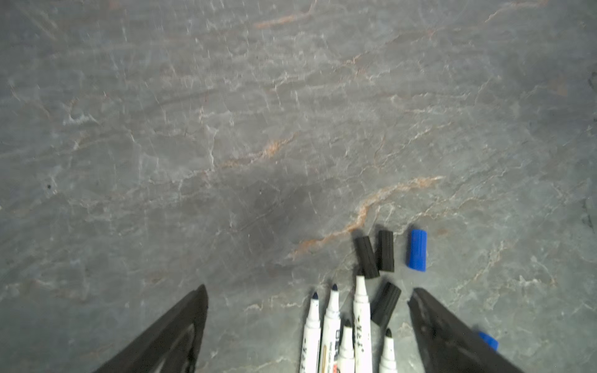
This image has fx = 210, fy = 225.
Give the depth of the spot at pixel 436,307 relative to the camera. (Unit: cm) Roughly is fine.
About 8 cm
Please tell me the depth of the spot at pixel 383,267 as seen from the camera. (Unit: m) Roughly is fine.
About 0.19 m
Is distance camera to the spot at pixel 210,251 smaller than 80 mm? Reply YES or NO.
NO
